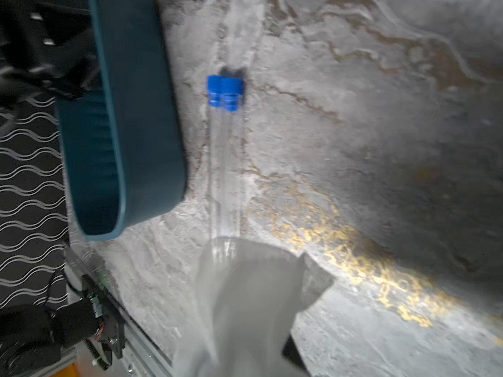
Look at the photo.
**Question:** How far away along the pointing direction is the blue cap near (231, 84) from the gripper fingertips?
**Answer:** Around 10.8 centimetres.

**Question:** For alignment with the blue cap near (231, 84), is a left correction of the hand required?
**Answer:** Yes.

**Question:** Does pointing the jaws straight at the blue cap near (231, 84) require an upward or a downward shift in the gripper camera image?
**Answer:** Up.

